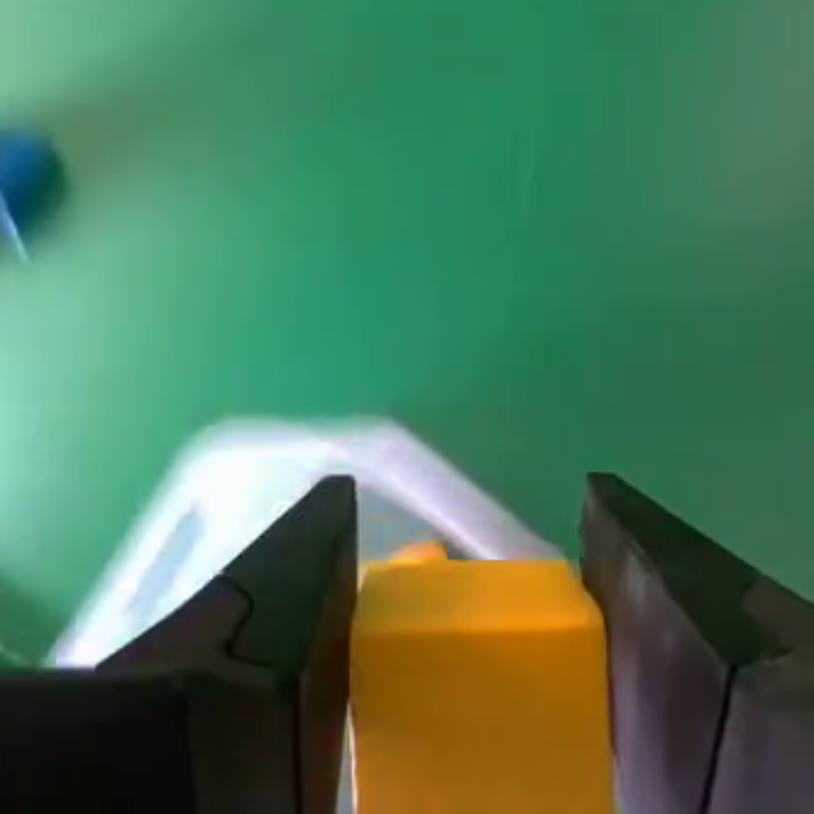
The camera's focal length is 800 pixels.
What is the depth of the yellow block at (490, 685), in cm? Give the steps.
True span: about 2.8 cm
Edge pixels: (350, 685), (607, 685)
Span in the image = 607 - 350 = 257 px
Depth = focal length * true span / span in the image = 800 * 2.8 / 257 = 8.7 cm
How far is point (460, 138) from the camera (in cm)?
24.7
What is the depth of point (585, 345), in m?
0.243
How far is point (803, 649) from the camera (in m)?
0.063
